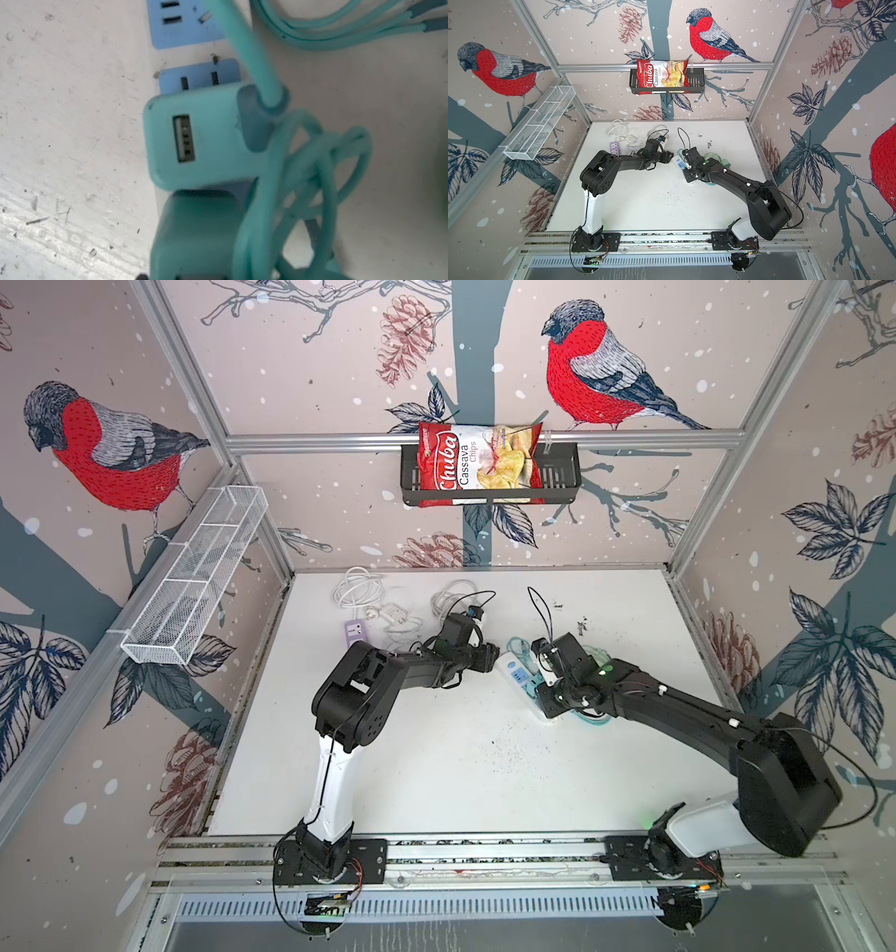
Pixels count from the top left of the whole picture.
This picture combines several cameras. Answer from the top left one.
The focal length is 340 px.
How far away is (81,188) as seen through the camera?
16.7 centimetres

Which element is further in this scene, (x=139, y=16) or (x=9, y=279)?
(x=9, y=279)

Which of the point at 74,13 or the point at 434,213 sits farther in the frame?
the point at 434,213

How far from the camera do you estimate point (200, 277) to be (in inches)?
2.91

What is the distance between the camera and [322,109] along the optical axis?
172 mm

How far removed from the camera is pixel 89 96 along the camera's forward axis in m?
0.162

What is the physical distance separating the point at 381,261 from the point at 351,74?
89 mm

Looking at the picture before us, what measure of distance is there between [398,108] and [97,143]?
152 millimetres

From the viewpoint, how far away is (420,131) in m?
0.177

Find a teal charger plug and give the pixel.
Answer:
[193, 255]

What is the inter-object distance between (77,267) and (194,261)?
0.123 metres

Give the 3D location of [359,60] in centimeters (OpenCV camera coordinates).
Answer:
(6.7, -3.8, 17.1)

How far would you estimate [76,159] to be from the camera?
165mm

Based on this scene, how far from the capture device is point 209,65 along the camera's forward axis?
0.134 metres

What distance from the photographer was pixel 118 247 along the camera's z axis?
171 mm

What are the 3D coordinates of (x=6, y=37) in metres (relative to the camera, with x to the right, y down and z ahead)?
(-0.109, -0.048, 0.156)

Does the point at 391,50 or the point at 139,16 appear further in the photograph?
the point at 391,50

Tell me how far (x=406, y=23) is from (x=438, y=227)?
9.8 cm
